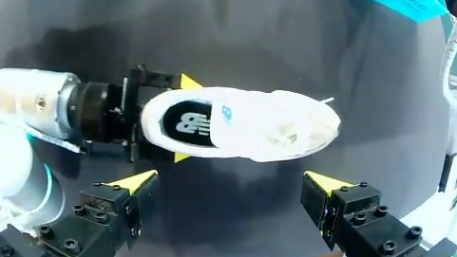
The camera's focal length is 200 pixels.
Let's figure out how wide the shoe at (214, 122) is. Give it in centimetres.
8.2

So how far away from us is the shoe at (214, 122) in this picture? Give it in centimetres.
23.7

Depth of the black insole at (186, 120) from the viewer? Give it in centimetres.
27.0

